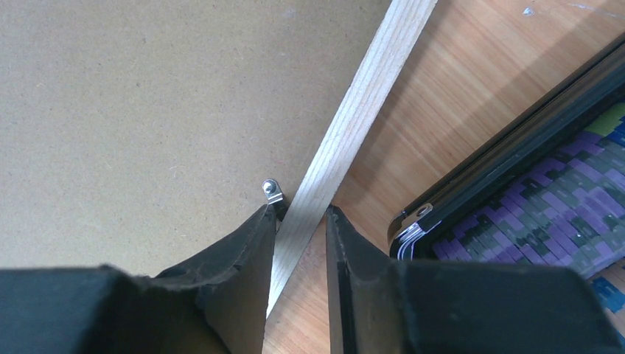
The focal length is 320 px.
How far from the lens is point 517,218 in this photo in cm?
10.6

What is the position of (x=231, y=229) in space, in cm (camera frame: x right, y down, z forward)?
(-4.0, 2.8, 16.3)

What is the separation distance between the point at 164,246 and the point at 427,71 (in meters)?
0.16

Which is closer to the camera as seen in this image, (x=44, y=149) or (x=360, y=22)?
(x=360, y=22)

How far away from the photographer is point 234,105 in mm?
147

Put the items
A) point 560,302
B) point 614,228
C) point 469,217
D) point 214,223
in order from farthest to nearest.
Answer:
1. point 214,223
2. point 469,217
3. point 614,228
4. point 560,302

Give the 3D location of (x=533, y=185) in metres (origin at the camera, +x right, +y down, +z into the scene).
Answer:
(0.078, 0.004, 0.108)

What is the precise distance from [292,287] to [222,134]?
8.9 centimetres

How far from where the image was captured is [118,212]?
0.555ft

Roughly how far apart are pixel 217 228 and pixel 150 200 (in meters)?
0.04

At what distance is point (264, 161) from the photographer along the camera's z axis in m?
0.15

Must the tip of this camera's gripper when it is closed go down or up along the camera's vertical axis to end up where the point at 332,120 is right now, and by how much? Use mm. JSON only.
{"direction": "up", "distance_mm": 40}

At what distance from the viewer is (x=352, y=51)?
0.14 metres

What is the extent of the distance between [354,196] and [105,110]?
131 mm

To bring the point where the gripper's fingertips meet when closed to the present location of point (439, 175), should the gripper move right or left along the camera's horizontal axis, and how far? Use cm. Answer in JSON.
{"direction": "right", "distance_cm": 6.6}

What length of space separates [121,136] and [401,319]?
0.17 metres

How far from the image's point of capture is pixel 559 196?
0.10m

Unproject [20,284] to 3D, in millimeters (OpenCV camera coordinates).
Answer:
(-31, 12, 34)

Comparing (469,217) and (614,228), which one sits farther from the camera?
(469,217)

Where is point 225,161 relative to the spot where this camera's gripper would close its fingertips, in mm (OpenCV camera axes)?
(-35, -25, 5)

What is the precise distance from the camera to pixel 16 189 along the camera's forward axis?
0.17 meters

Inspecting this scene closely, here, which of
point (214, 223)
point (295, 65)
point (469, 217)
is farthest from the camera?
point (214, 223)

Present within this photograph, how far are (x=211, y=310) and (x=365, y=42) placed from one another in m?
0.12

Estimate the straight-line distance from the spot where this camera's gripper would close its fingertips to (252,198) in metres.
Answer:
0.02

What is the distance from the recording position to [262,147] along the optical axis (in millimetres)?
151

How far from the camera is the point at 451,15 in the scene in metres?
0.13

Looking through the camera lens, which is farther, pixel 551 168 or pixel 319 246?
pixel 319 246
